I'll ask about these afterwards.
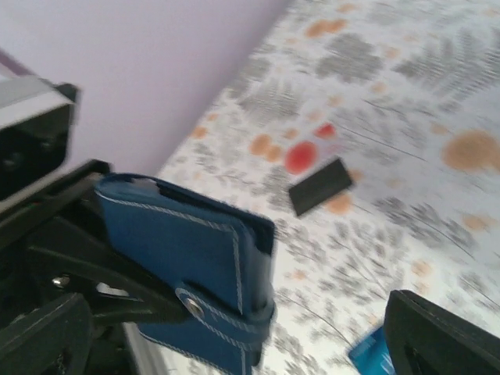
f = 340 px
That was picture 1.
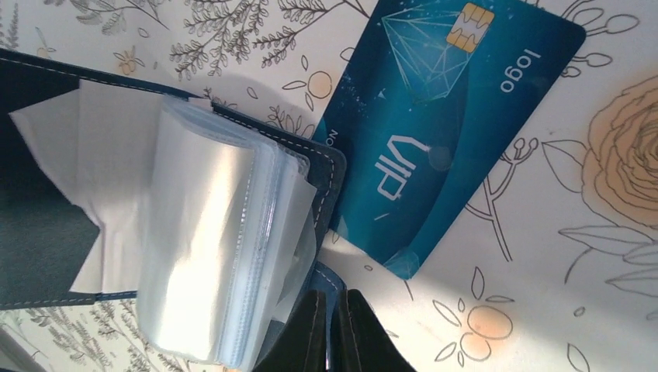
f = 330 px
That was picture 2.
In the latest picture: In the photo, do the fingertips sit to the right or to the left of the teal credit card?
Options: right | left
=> left
